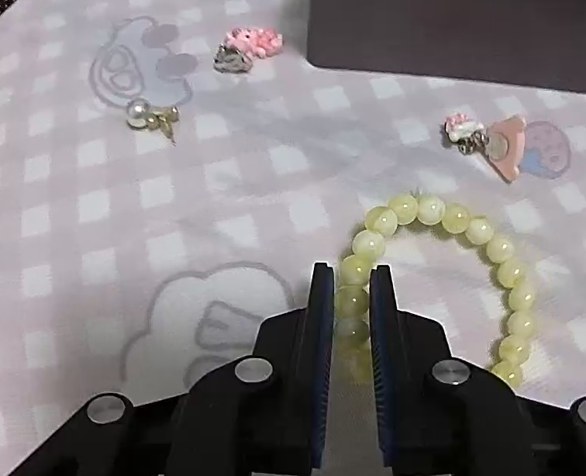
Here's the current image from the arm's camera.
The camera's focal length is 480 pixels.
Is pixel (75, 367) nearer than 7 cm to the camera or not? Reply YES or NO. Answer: NO
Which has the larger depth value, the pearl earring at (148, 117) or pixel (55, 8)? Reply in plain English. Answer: My answer is pixel (55, 8).
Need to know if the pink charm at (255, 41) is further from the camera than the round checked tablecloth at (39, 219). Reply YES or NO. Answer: YES
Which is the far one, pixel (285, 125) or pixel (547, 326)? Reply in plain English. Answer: I'd go with pixel (285, 125).
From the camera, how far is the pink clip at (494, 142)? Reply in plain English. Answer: Looks like 16.4 cm.
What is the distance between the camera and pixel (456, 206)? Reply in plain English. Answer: Estimated at 15.4 cm.
